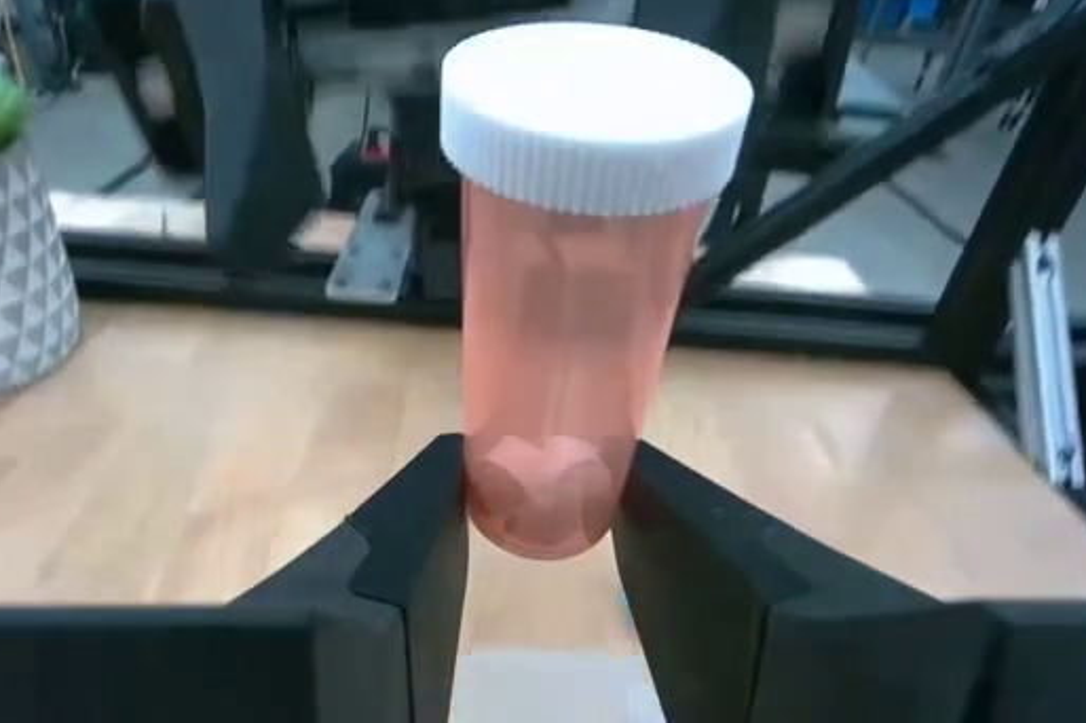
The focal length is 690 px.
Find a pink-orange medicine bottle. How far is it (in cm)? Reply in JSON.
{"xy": [592, 110], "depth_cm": 5.3}
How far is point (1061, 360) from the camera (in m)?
0.406
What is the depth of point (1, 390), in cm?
38.1
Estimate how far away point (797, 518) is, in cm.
34.9
